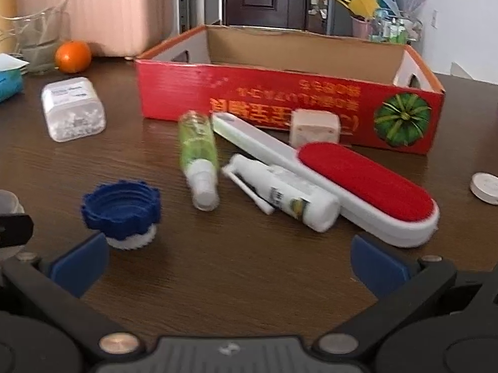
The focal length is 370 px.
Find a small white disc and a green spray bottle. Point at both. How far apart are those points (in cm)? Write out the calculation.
Small white disc: at (489, 188), depth ≈ 28.6 cm
Green spray bottle: at (199, 150), depth ≈ 30.9 cm
Offset in the image plane ≈ 27.0 cm
Depth offset = 30.9 - 28.6 = 2.3 cm
Total distance = √(offset in the image plane² + depth offset²) = √(27.0² + 2.3²) = 27.1 cm
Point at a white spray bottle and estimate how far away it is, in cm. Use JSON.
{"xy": [290, 193], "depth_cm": 26.3}
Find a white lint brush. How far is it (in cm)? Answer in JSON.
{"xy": [355, 185], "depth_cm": 26.1}
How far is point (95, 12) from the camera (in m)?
0.616
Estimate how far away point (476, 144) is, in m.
0.385
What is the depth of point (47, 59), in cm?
60.9
